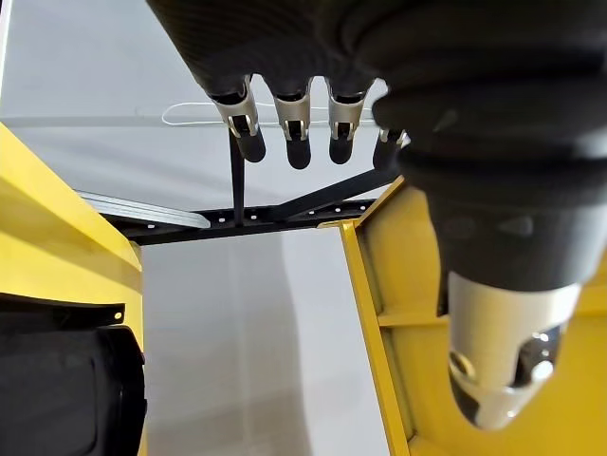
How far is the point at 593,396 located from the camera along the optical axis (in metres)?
0.213

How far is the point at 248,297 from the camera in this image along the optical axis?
700mm

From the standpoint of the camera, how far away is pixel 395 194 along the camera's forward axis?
1.344 feet

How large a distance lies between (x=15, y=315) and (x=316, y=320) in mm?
605

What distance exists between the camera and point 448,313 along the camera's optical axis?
79 mm

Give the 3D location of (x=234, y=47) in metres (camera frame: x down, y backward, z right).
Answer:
(-0.054, -0.081, -0.020)

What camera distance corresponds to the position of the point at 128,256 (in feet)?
1.238

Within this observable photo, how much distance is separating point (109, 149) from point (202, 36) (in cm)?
81.3

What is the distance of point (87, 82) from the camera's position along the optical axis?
0.754 meters

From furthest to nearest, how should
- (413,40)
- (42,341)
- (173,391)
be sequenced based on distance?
(173,391) > (42,341) > (413,40)

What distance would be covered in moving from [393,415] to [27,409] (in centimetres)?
39.1

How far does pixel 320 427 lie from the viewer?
2.170 feet

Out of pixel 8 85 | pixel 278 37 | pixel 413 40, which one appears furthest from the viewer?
pixel 8 85

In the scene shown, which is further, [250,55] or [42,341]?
[42,341]

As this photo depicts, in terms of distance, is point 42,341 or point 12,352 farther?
point 42,341

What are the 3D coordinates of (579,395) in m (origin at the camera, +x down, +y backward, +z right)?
(0.112, -0.221, 0.202)

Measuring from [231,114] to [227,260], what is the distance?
608 millimetres

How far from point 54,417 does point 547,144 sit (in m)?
0.275

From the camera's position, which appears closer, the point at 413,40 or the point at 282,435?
the point at 413,40

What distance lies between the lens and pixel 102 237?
0.311 m

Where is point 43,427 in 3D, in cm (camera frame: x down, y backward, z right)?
(10.9, -17.6, -16.0)

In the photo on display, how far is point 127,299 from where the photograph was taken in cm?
35.5

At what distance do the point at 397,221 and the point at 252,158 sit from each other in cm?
28.5
